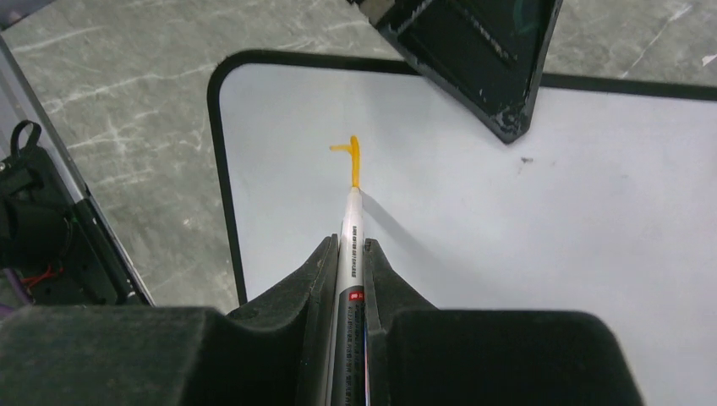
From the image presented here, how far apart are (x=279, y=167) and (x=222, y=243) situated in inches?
8.79

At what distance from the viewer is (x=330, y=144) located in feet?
0.56

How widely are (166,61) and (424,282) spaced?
0.38 metres

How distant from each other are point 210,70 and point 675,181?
1.365 ft

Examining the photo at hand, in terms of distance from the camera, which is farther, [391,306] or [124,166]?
[124,166]

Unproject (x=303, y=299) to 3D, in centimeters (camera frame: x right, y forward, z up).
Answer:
(-1.4, 8.5, -2.3)

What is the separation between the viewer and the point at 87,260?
35.9 cm

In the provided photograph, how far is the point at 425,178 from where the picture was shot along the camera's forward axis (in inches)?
6.94

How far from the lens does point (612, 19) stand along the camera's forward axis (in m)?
0.40

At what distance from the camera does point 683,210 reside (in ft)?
0.59

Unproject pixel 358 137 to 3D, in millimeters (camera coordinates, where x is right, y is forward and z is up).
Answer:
(-3, 168, 29)

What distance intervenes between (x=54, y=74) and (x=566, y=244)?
0.53 metres

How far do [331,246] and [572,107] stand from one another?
0.388 feet

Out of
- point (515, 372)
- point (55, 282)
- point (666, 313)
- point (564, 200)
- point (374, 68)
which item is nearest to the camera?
point (515, 372)

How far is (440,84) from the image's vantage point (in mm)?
142

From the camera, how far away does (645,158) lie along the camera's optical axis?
6.55 inches

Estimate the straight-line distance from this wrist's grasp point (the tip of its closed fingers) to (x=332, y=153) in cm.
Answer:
4.8

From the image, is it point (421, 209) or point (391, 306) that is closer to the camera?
point (391, 306)

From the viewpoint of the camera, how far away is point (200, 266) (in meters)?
0.36

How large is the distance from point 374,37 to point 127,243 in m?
0.34

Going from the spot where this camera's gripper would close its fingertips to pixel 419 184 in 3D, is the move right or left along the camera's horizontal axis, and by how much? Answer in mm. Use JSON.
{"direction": "right", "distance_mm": 32}

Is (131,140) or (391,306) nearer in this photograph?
(391,306)

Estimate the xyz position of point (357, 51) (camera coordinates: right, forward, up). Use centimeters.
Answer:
(-0.9, 40.1, 16.4)

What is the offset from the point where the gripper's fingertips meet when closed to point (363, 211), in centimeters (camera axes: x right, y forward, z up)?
(0.5, 3.8, 1.4)

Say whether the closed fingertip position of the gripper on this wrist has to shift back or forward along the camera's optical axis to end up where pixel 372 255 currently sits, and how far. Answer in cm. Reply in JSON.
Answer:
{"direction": "back", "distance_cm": 2.8}

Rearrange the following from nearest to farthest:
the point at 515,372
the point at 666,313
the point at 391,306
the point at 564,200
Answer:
the point at 515,372
the point at 391,306
the point at 564,200
the point at 666,313

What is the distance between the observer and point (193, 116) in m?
0.39
